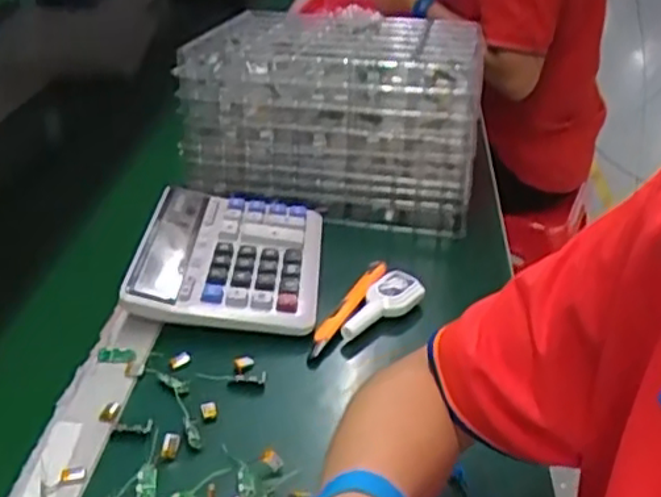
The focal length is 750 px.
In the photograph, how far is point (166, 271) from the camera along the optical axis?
0.926 metres

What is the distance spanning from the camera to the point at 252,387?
0.553 m

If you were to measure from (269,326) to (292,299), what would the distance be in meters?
0.030

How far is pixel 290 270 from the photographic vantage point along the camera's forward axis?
2.084 feet

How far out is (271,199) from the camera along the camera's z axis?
2.465 feet

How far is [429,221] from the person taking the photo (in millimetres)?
746

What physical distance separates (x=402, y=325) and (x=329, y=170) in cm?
19.0

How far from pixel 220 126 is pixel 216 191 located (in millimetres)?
67

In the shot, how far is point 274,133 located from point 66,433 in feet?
1.128

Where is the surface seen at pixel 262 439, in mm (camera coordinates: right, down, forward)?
(-46, 129, 506)

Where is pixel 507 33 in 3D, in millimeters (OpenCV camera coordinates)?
(241, -292, 1005)

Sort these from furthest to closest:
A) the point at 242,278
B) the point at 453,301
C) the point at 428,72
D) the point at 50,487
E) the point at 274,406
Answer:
the point at 453,301, the point at 428,72, the point at 242,278, the point at 274,406, the point at 50,487

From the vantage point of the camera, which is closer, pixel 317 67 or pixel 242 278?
pixel 242 278

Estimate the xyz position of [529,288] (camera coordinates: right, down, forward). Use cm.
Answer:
(9.8, 2.0, 36.5)

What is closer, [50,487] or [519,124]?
[50,487]

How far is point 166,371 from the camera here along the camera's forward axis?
560 millimetres

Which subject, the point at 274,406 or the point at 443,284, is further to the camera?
the point at 443,284

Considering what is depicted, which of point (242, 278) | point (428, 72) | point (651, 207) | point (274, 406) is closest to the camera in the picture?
point (651, 207)

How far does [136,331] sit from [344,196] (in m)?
0.258

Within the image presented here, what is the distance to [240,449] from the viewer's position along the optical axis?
501 millimetres

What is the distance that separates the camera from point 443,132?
70.3cm

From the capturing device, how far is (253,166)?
73.2 cm

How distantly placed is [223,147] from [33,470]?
364mm
